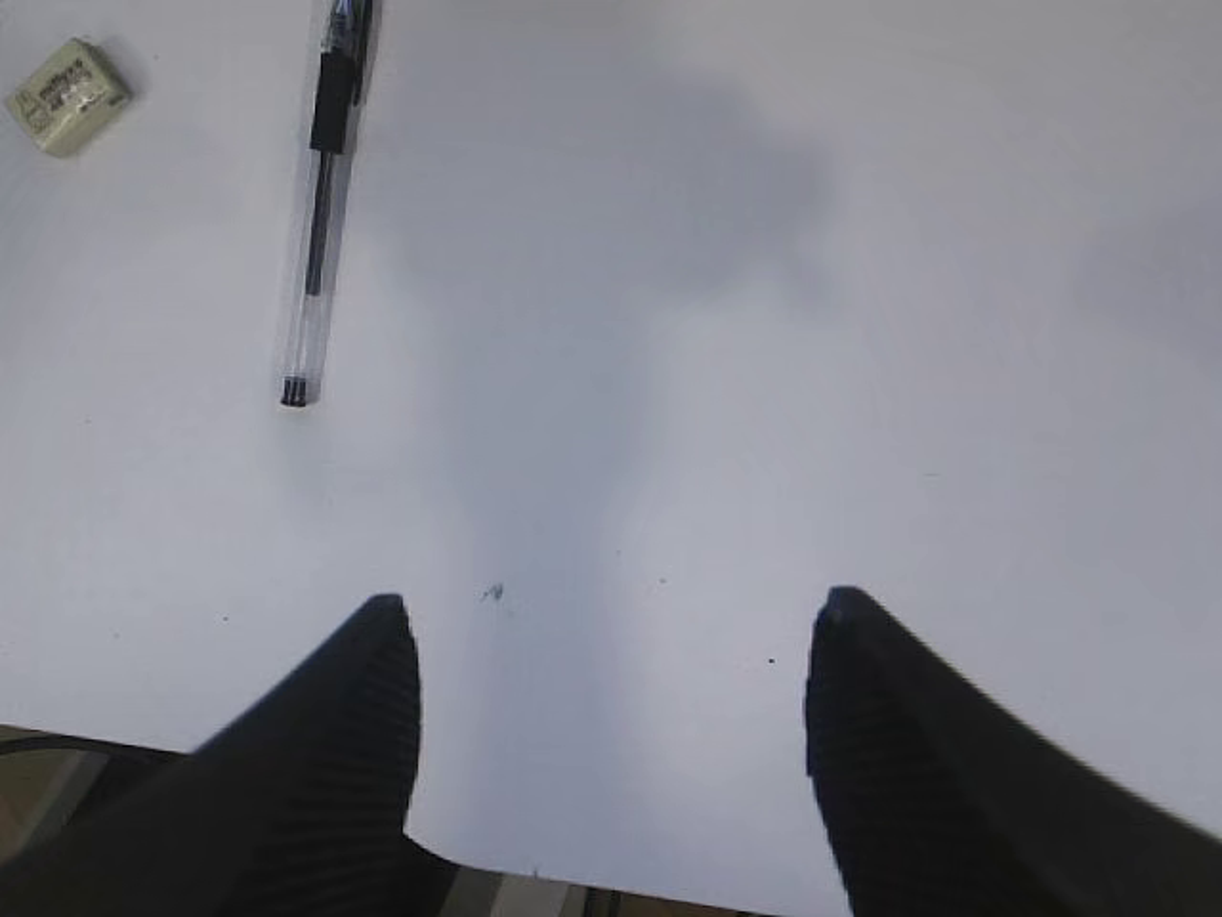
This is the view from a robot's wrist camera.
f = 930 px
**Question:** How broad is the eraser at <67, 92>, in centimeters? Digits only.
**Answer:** 3.4

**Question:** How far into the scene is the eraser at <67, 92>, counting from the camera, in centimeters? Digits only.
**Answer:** 29.9

